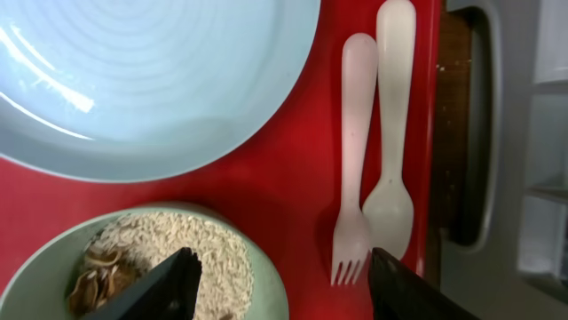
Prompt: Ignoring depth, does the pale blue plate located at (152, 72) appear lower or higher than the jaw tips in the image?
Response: higher

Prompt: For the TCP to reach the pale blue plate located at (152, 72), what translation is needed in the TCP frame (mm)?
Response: left by 67 millimeters, then up by 48 millimeters, then forward by 80 millimeters

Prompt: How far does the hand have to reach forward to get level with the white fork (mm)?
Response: 85 millimeters

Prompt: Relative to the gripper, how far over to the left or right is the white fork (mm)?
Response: right by 42 millimeters

